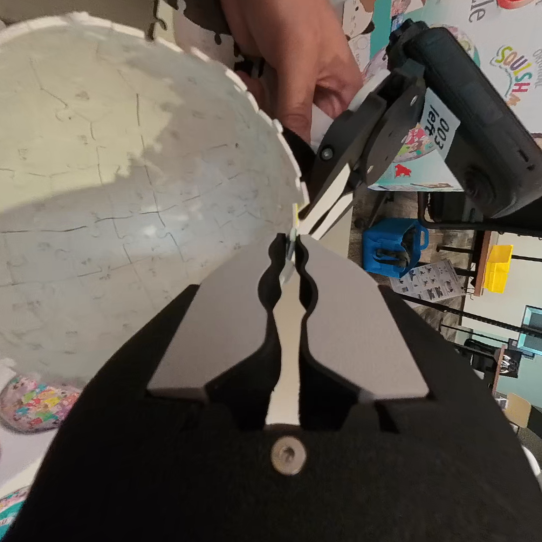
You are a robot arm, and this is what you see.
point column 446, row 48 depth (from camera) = 144 mm
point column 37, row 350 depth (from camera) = 110 mm
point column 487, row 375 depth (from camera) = 3283 mm
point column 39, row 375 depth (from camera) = 104 mm
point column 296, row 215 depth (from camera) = 127 mm
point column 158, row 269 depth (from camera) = 167 mm
